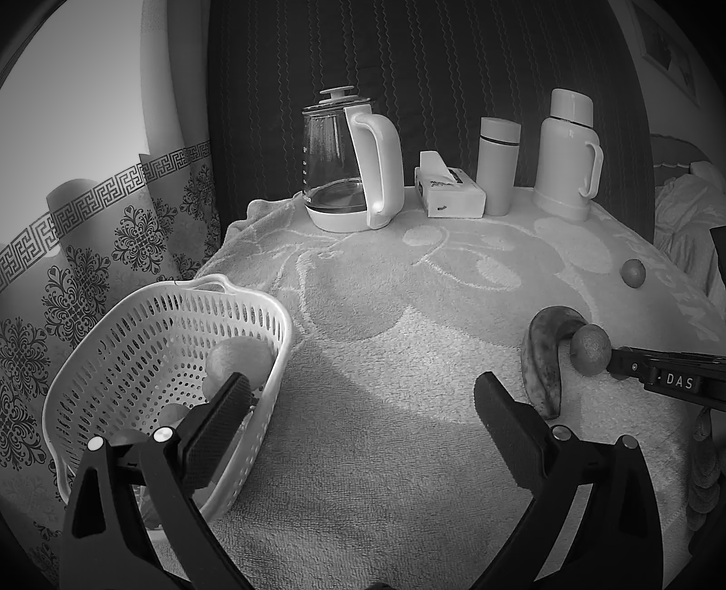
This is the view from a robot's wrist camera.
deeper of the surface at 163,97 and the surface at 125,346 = The surface at 163,97.
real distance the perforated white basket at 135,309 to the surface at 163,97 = 0.61 m.
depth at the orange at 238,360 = 0.16 m.
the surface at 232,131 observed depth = 0.69 m.
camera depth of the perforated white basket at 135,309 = 0.18 m.
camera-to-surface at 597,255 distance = 0.29 m.
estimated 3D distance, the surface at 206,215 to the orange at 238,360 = 0.71 m.
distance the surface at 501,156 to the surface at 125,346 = 0.51 m.
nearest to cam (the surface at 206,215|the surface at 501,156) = The surface at 501,156.
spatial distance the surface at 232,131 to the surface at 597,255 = 0.96 m.
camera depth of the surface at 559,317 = 0.19 m.
